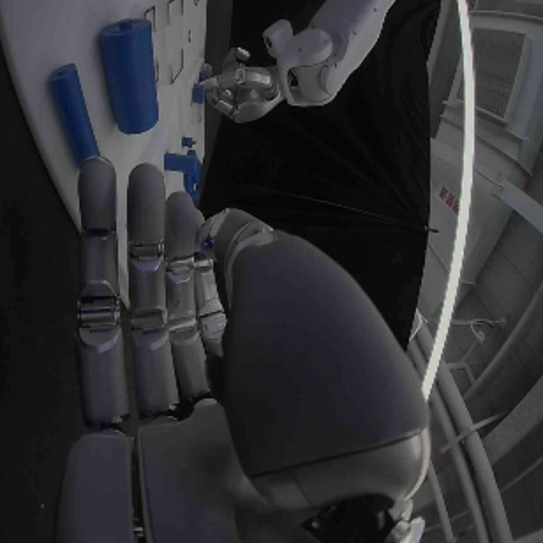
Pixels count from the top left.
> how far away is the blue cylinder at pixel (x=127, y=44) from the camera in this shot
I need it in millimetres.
107
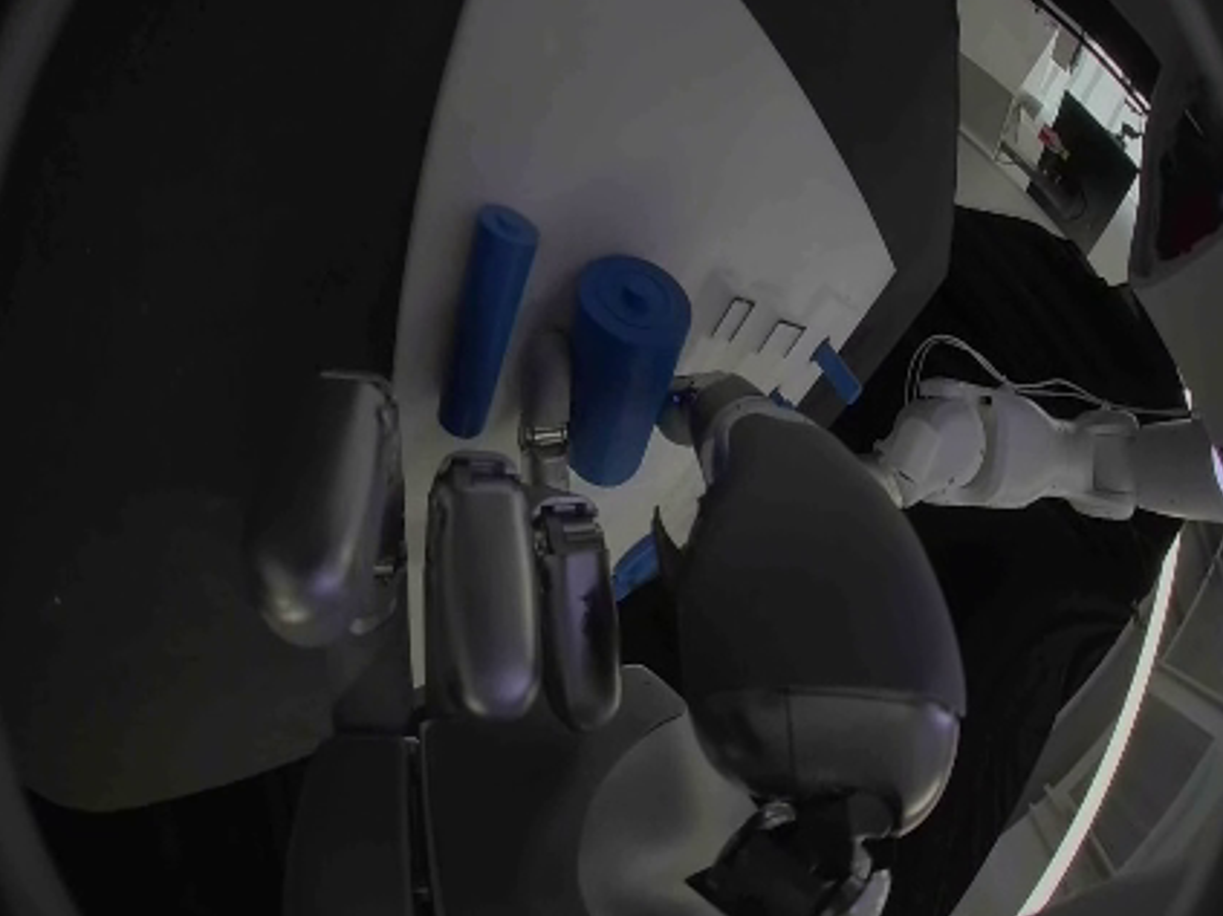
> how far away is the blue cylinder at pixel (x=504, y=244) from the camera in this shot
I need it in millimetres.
70
